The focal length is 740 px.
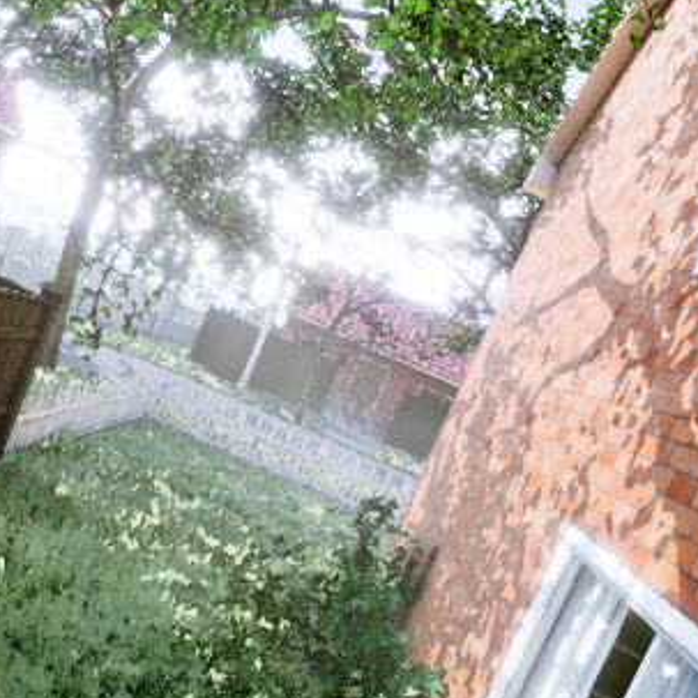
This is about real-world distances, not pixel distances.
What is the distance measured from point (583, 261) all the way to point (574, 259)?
412mm

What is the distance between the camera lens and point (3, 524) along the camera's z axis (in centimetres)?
746

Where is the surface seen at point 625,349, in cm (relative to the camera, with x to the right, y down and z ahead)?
(181, 3, 496)

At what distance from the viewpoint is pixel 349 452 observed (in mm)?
26099

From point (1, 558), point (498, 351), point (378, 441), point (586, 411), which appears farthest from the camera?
point (378, 441)

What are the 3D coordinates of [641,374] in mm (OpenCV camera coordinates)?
(1740, 179, 4489)

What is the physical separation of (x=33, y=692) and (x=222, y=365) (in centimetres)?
2717

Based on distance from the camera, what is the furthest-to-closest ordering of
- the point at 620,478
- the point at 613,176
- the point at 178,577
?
the point at 178,577, the point at 613,176, the point at 620,478

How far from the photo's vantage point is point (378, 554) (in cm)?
1335

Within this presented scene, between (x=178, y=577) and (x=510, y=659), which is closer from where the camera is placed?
(x=510, y=659)

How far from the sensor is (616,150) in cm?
788

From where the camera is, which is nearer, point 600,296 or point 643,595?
point 643,595

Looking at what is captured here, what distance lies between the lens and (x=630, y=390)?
14.9 feet

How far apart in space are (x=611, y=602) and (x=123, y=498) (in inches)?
286

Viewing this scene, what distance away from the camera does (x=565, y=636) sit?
417 centimetres

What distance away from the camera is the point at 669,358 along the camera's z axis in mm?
4214

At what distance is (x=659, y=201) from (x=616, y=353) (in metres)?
1.36

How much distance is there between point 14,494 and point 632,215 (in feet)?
22.9

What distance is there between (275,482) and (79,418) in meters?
5.09

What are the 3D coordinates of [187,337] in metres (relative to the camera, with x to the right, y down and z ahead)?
(-7.99, -0.38, 36.13)

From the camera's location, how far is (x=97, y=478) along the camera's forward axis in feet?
32.2

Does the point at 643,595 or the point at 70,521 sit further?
the point at 70,521

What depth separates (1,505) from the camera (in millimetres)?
7634
